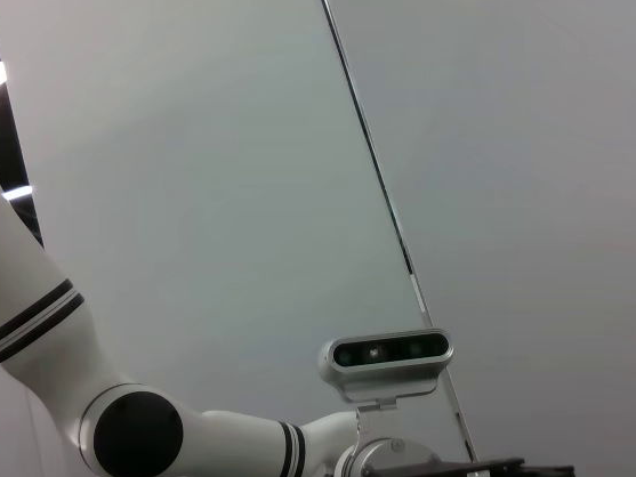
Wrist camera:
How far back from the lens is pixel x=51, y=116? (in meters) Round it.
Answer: Approx. 0.75 meters.
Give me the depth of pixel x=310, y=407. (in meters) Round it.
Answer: Approx. 0.66 meters.
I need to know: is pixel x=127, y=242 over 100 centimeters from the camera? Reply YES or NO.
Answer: NO.
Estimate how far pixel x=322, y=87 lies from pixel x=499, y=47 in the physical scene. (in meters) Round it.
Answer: Approx. 0.19 meters.
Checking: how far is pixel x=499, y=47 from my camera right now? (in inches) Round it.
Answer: Approx. 28 inches.
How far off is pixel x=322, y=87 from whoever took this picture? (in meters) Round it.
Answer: Approx. 0.73 meters.
